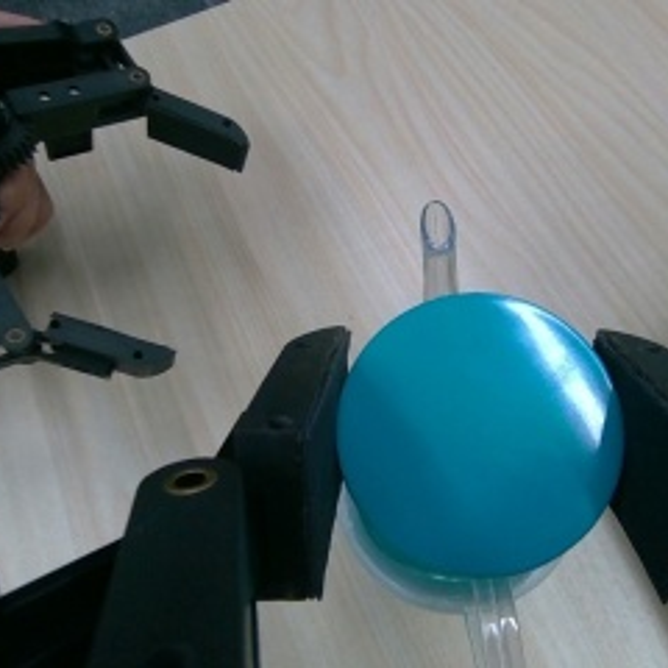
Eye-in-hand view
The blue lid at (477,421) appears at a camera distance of 7.8 cm.
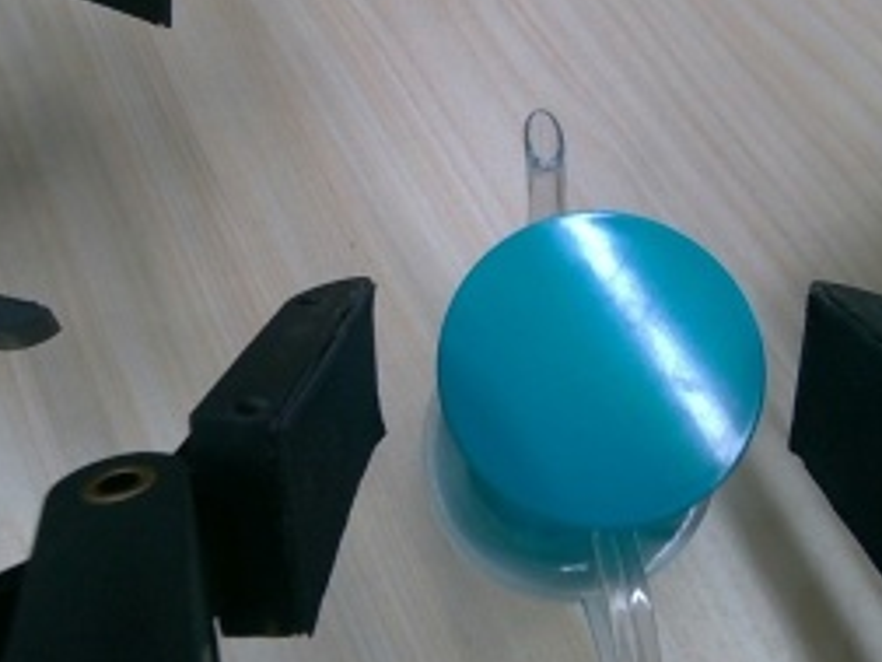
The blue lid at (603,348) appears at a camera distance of 9.9 cm.
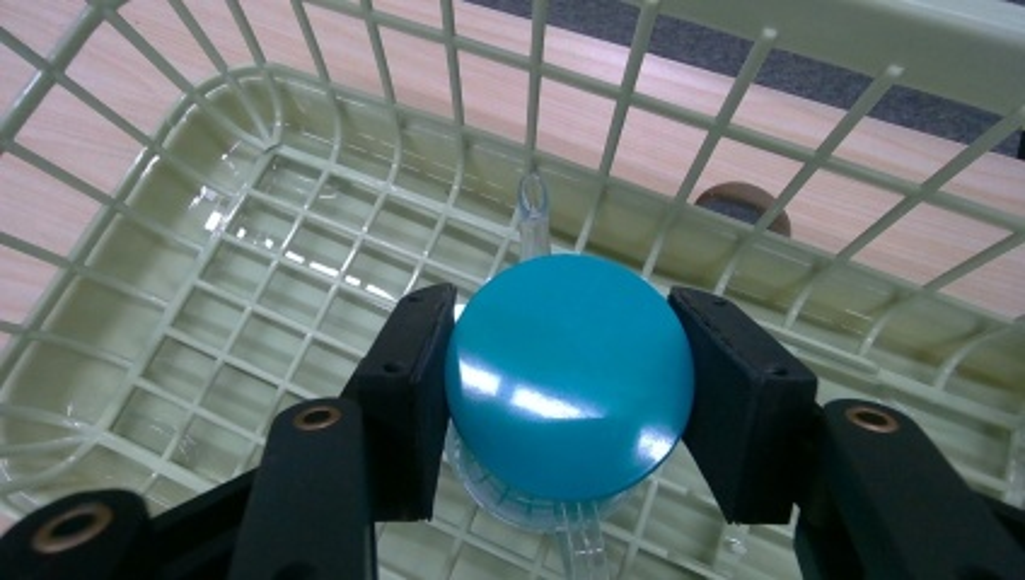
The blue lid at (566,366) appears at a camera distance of 7.7 cm.
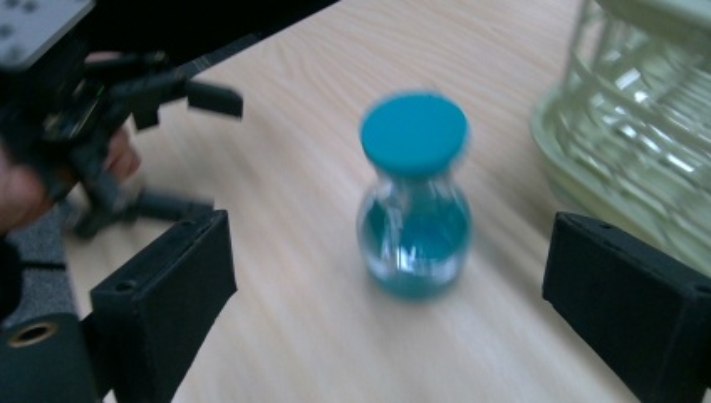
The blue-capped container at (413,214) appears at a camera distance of 17.0 cm.
